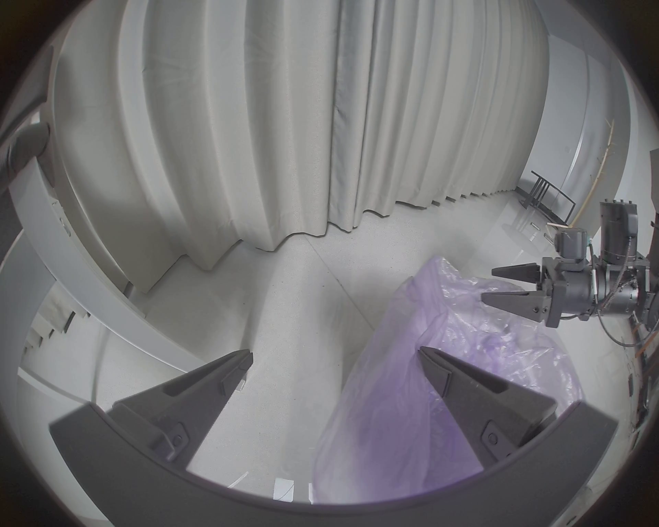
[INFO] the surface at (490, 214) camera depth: 958 mm.
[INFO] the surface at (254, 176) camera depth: 370 mm.
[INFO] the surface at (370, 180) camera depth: 628 mm.
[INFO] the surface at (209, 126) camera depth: 306 mm.
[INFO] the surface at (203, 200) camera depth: 383 mm.
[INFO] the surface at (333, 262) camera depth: 548 mm.
